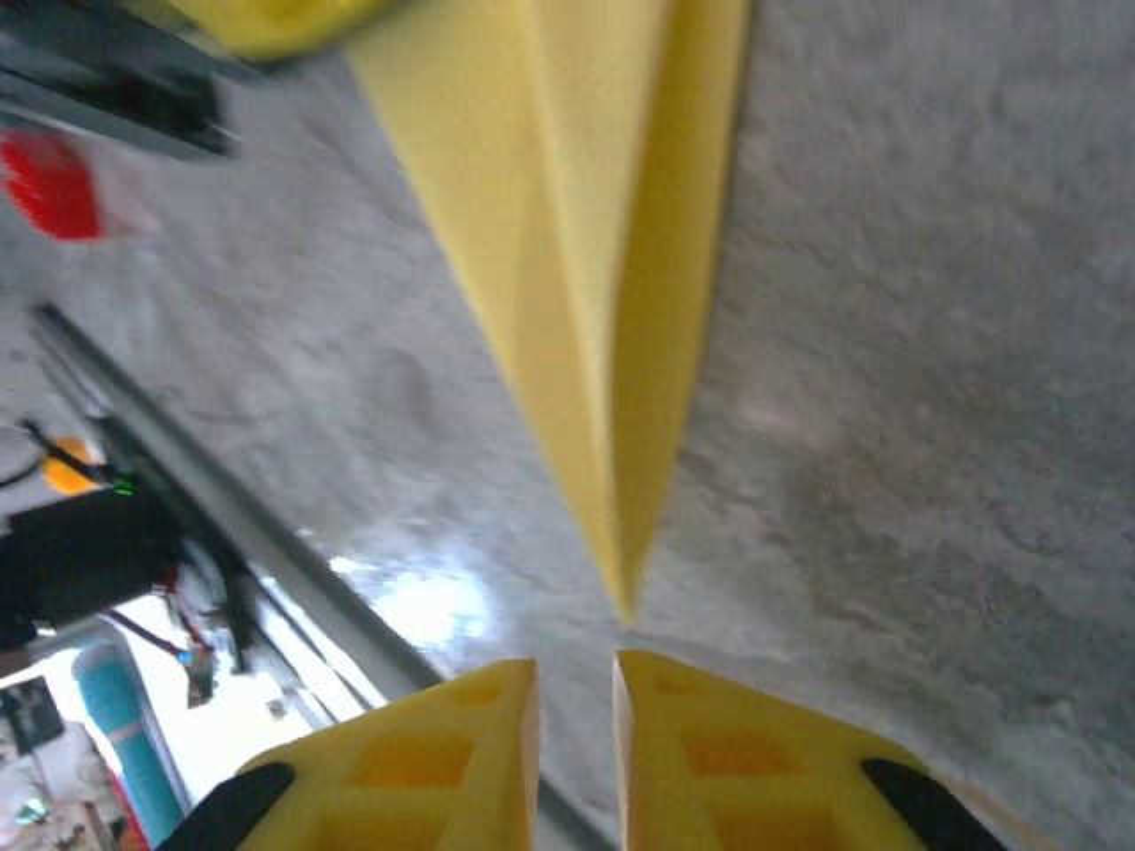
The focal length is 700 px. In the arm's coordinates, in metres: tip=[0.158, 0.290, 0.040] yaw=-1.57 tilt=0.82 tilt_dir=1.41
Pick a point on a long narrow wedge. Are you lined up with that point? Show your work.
Long narrow wedge: pixel (586, 266)
Where the gripper would land if it went straight down: (702, 605)
Offset right in the picture ≈ -0.020 m
Offset up in the picture ≈ 0.052 m
Picture right, in the arm's axes = (cos(yaw), sin(yaw)) = (cos(-1.57), sin(-1.57)) = (0.001, -1.000)
Picture up, in the arm's axes = (-sin(yaw), cos(yaw)) = (1.000, 0.001)
Move = offset right · picture right + offset up · picture up = -0.020 · (0.001, -1.000) + 0.052 · (1.000, 0.001) = (0.052, 0.020) m
New position = tip + move = (0.158, 0.290) + (0.052, 0.020) = (0.210, 0.310) m
Length of the move = √(0.052² + 0.020²) = 0.056 m
Lined up (within 0.02 m)? 0.056 ≥ 0.02, so no
